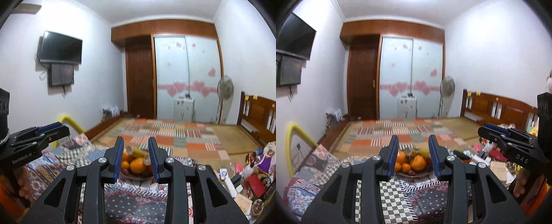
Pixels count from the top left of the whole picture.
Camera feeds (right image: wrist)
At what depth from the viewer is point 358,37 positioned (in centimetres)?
178.0

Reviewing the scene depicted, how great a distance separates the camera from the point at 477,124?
147.3 centimetres

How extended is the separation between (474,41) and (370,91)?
8.698 feet

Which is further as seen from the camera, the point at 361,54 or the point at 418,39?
the point at 361,54

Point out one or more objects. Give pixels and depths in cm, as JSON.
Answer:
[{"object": "patterned cloth", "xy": [396, 193], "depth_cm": 25.9}, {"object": "white walls", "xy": [491, 65], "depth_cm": 111.6}, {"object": "wooden headboard", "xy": [498, 108], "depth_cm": 111.2}, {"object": "fruit plate", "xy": [414, 174], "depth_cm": 32.5}]

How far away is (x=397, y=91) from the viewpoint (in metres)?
2.254

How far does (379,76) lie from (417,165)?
6.890 feet

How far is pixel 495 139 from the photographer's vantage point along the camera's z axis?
0.412 feet

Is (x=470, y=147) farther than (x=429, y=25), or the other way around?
(x=429, y=25)

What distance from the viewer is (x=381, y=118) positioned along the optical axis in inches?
89.58

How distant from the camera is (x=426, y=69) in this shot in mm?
2281

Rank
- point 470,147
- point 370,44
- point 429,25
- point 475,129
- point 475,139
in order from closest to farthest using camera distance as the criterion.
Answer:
point 470,147 → point 475,139 → point 475,129 → point 429,25 → point 370,44

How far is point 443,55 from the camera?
229.2 centimetres

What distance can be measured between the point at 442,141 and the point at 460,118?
3.294 ft

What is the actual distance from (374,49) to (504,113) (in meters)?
3.140

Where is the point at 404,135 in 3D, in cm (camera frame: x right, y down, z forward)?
(-11.0, 25.0, 108.1)

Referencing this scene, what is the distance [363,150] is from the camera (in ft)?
2.459

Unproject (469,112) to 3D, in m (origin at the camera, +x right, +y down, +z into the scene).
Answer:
(0.955, 0.020, 1.655)
